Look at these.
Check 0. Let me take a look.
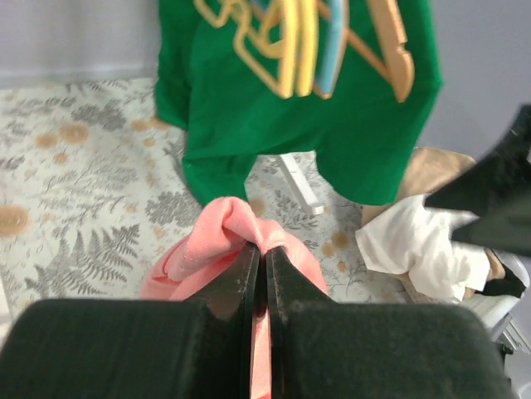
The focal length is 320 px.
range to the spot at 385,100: 37.3 cm
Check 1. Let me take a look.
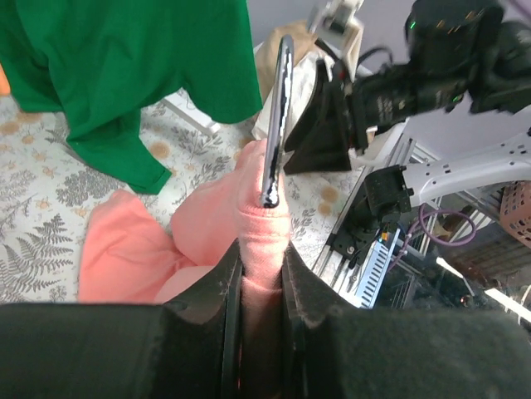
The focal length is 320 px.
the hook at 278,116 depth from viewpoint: 9.8 cm
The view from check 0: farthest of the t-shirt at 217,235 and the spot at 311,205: the spot at 311,205
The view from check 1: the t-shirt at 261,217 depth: 11.0 cm
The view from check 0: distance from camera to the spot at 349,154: 45.8 cm
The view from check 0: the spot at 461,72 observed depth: 66.0 cm
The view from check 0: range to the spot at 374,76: 35.9 cm
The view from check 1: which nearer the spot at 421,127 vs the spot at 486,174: the spot at 486,174
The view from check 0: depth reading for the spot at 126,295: 44.1 cm
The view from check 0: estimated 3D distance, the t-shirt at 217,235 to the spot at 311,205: 50.2 cm
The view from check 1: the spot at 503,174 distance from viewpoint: 49.4 cm
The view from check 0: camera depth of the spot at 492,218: 20.6 cm
